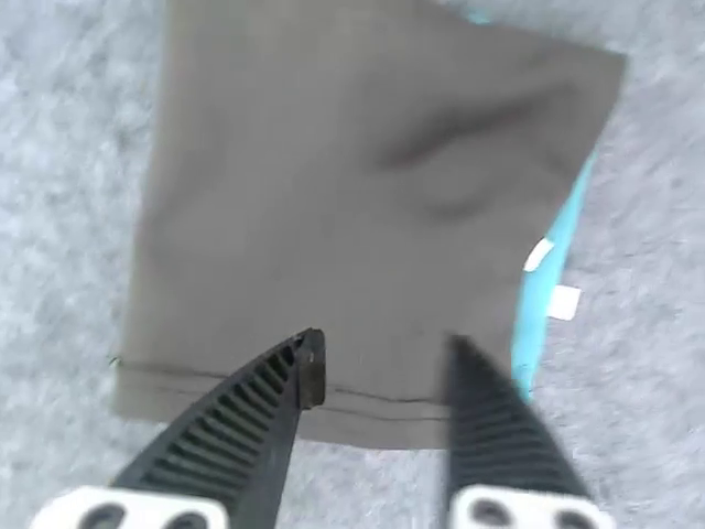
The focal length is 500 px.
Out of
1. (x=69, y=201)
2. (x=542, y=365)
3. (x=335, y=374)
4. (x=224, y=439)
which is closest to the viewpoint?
(x=224, y=439)

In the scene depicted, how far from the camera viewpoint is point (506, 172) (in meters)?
0.194

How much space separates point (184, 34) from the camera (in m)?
0.179

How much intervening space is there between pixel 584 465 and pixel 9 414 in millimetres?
279

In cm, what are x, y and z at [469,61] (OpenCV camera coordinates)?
(4.0, -7.8, 19.0)

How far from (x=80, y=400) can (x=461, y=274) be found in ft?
0.574

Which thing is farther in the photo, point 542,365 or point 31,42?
point 542,365

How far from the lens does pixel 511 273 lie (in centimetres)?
19.4

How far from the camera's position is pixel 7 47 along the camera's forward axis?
0.616 ft

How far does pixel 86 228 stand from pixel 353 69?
0.414 feet

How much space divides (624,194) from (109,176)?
0.226m

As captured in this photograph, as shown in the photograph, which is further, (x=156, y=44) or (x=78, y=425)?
(x=78, y=425)

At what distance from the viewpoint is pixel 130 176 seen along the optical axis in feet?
0.667

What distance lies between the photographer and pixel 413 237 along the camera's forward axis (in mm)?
187

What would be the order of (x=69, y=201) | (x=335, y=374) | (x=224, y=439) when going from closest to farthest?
(x=224, y=439) → (x=335, y=374) → (x=69, y=201)

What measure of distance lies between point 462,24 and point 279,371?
5.90 inches

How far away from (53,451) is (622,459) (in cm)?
28.1

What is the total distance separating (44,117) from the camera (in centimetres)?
19.4

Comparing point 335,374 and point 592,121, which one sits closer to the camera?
point 335,374

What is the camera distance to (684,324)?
0.251m

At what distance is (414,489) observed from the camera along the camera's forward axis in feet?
0.833

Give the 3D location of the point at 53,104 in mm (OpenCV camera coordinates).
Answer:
(-121, -63, 194)

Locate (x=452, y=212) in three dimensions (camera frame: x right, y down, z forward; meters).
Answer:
(0.034, -0.020, 0.190)
